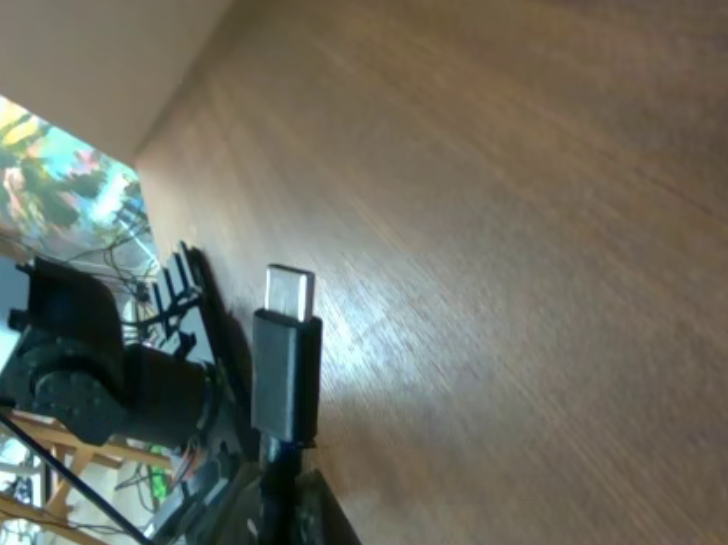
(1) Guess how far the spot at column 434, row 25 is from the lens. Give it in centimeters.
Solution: I'd say 42.9 centimeters.
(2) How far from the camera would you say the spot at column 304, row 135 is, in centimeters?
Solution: It's roughly 49.3 centimeters from the lens.
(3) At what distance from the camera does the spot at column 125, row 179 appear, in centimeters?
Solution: It's about 246.1 centimeters away.
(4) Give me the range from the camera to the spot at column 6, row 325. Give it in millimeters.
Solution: Estimated at 271 millimeters.
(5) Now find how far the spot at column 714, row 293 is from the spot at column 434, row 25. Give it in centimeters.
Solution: My estimate is 28.3 centimeters.
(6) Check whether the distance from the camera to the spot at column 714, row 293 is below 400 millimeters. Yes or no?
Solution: Yes
